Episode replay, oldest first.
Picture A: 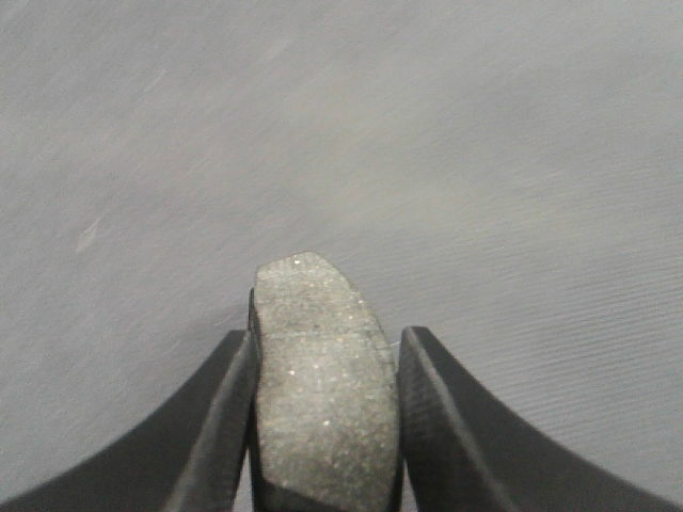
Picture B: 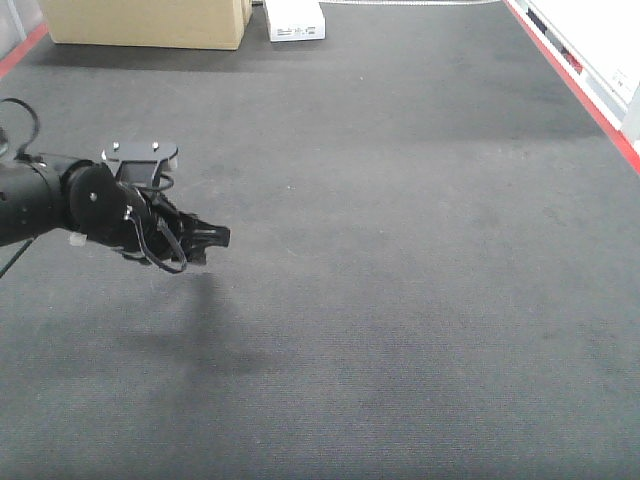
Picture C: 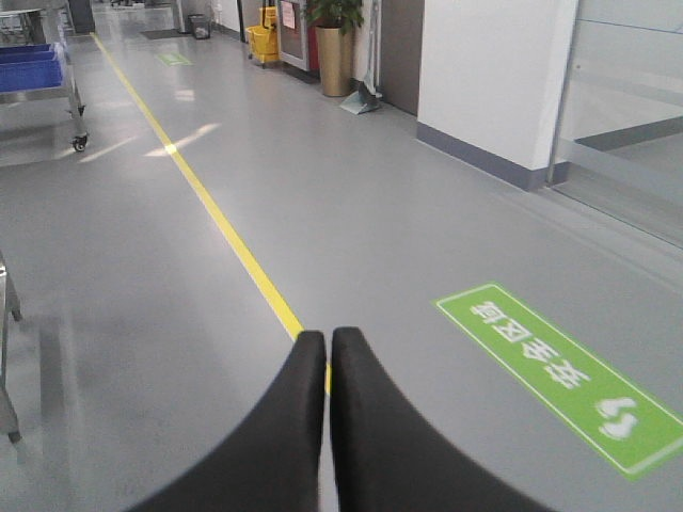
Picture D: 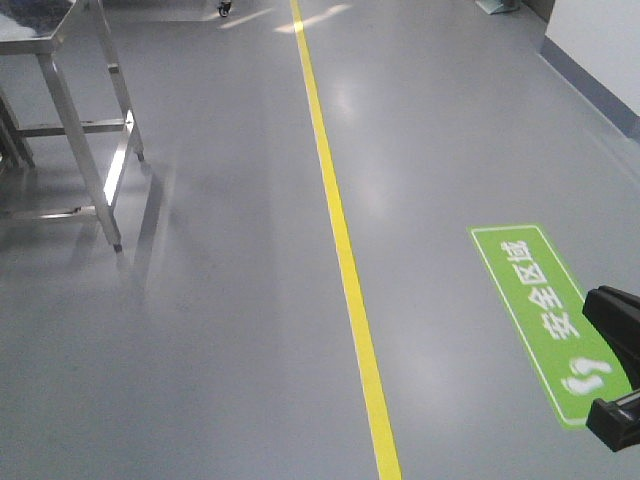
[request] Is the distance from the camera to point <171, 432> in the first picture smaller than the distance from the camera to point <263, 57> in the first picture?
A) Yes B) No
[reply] A
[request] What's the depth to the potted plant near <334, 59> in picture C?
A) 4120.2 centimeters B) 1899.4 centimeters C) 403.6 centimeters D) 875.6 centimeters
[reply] C
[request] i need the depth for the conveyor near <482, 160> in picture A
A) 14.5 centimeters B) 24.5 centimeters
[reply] B
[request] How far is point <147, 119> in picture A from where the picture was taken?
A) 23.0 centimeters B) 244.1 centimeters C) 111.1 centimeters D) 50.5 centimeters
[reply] A
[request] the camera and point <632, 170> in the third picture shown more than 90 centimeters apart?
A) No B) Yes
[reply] B
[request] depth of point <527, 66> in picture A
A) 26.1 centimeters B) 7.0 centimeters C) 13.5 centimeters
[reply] A
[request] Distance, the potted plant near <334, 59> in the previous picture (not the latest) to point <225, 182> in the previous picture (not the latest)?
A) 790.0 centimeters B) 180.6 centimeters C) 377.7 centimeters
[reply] B
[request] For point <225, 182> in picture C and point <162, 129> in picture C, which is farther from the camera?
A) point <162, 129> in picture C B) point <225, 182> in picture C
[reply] A
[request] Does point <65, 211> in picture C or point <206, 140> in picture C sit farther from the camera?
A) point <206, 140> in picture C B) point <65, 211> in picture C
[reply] A
